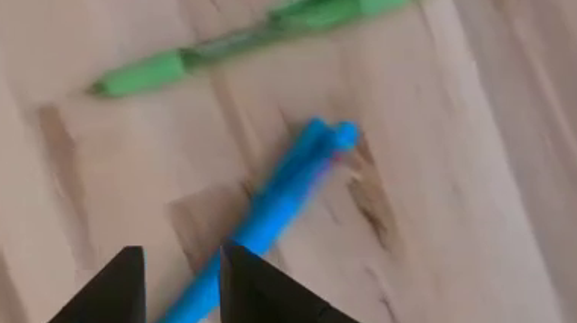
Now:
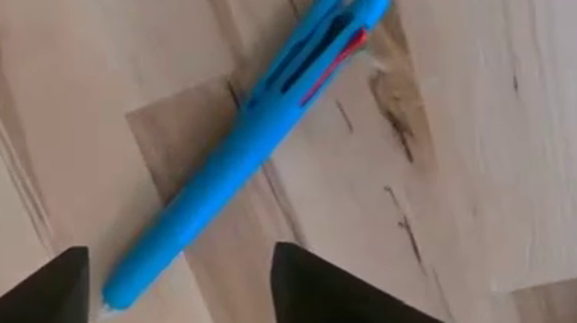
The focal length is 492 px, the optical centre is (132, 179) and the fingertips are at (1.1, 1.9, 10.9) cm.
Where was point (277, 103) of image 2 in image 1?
[280, 199]
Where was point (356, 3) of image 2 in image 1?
[333, 131]
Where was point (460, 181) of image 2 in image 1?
[425, 266]
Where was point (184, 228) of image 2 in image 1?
[209, 295]
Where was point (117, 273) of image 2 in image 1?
out of view
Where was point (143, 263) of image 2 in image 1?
out of view
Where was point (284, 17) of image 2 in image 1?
[284, 139]
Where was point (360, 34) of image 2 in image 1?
[337, 152]
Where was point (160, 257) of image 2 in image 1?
[188, 319]
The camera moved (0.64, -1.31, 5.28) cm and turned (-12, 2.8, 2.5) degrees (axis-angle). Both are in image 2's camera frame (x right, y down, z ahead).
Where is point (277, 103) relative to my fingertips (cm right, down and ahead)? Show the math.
Same point in image 1: (280, 199)
Lens distortion: small
With the camera's turn undone = (280, 199) rotated by (12, -2.8, -2.5) degrees = (255, 90)
Parallax in x = 255 − 277 = -22 px
Pixels from centre = 255 − 132 = 123 px
Depth = (focal length × move right − pixels from centre × move ahead) / parallax = (492 × 0.64 − 123 × 5.28) / (-22) = (314.88 − 649.44) / (-22) = -334.56 / (-22) = 15.2 cm
Right of the camera = (x − centre x) × depth / focal length = (277 − 132) × 15.2 / 492 = 4.5 cm
Down from the camera = (y − centre y) × depth / focal length = (103 − 179) × 15.2 / 492 = -2.3 cm
From the fingertips = (right, down, depth) − fingertips = (4.5, -2.3, 15.2) − (1.1, 1.9, 10.9) = (3.4, -4.2, 4.3) cm
Between the fingers? no
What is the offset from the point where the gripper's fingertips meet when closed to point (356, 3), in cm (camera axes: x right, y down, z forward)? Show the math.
Same point in image 1: (333, 131)
Lens distortion: small
With the camera's turn undone = (333, 131) rotated by (12, -2.8, -2.5) degrees = (309, 17)
Parallax in x = 309 − 356 = -47 px
Pixels from centre = 309 − 132 = 177 px
Depth = (focal length × move right − pixels from centre × move ahead) / parallax = (492 × 0.64 − 177 × 5.28) / (-47) = (314.88 − 934.56) / (-47) = -619.68 / (-47) = 13.2 cm
Right of the camera = (x − centre x) × depth / focal length = (356 − 132) × 13.2 / 492 = 6.0 cm
Down from the camera = (y − centre y) × depth / focal length = (3 − 179) × 13.2 / 492 = -4.7 cm
From the fingertips = (right, down, depth) − fingertips = (6.0, -4.7, 13.2) − (1.1, 1.9, 10.9) = (4.9, -6.6, 2.3) cm
Between the fingers? no
